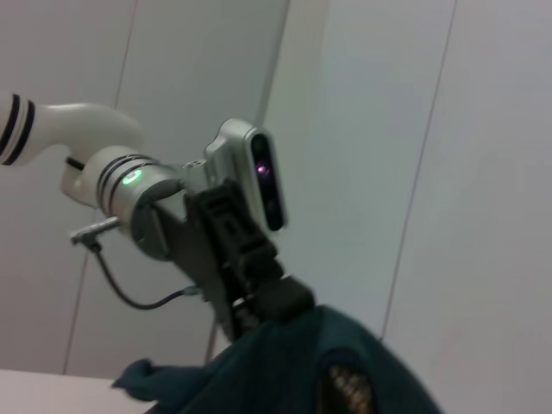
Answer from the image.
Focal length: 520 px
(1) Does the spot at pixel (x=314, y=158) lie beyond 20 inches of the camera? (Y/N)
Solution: Y
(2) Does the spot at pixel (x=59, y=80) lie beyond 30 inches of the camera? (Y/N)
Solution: Y
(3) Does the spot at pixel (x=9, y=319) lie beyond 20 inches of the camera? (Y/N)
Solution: Y
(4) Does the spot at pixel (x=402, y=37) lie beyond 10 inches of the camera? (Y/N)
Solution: Y
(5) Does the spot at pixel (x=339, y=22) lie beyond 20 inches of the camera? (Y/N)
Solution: Y
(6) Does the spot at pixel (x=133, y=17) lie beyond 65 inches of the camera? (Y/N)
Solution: N
